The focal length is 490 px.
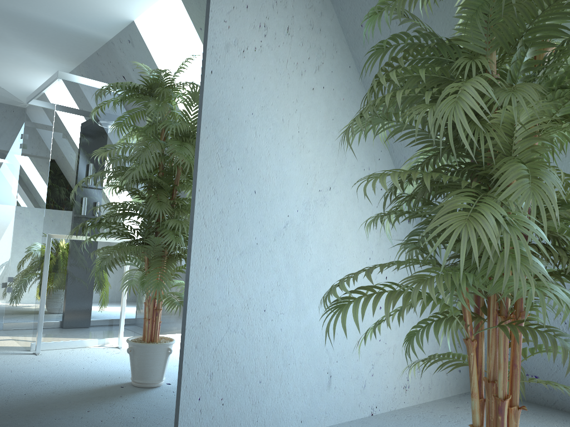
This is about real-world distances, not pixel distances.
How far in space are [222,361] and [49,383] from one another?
0.66m

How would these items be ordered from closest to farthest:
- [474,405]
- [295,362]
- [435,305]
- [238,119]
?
[435,305] < [474,405] < [238,119] < [295,362]

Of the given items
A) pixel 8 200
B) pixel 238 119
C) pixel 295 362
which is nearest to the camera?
pixel 8 200

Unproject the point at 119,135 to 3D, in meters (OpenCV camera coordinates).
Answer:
(-0.60, -0.28, 1.78)

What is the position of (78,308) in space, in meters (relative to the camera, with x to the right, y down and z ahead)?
(-0.70, 0.32, 1.68)

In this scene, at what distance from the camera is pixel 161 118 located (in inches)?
74.3

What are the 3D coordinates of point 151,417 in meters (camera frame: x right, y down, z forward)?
(-0.50, 0.76, 1.83)

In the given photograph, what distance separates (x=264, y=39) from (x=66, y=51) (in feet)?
2.83

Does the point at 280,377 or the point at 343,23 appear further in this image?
the point at 343,23

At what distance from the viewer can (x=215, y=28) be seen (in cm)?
203

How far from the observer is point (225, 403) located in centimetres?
202

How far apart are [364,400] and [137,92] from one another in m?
1.86

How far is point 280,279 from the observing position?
2.22m

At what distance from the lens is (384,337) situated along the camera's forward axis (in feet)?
8.78

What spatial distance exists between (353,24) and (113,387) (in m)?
1.96

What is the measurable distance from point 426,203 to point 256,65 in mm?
1065

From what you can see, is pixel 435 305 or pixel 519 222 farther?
pixel 435 305

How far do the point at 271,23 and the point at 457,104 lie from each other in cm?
145

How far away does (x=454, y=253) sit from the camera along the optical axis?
155 cm

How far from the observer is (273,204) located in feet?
7.24

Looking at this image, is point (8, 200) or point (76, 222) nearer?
point (8, 200)

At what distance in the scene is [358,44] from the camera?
2.51 metres

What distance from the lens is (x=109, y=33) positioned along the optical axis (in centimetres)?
177
